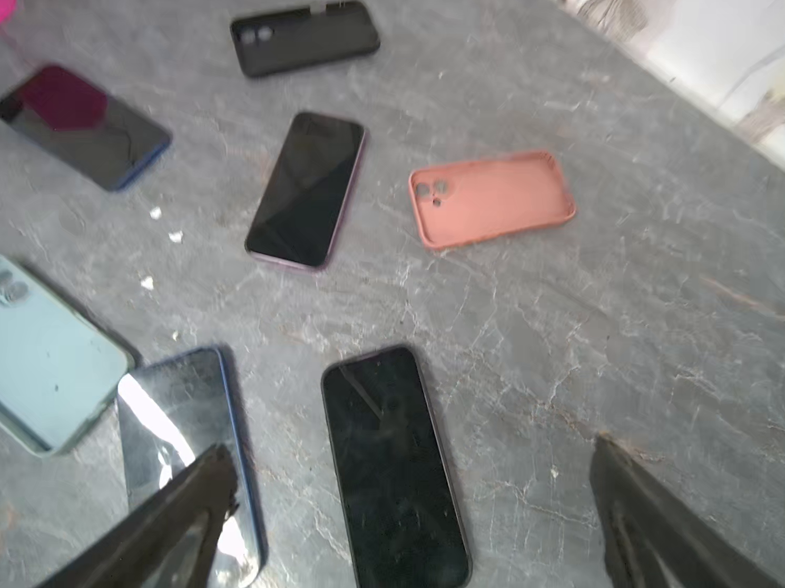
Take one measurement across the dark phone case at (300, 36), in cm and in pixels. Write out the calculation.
Real size ~ 15.0 cm
Opposite edges: (236, 50), (372, 22)
Size in the image = sqrt((372 - 236)**2 + (50 - 22)**2) = 139 px
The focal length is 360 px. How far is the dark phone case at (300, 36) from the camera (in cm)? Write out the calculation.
Depth = focal length * real size / size in the image = 360 * 15.0 / 139 = 38.8 cm
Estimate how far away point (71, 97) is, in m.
0.340
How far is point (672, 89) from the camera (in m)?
0.410
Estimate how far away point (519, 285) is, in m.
0.310
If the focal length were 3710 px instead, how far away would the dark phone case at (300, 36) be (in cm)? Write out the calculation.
Depth = focal length * real size / size in the image = 3710 * 15.0 / 139 = 400.4 cm
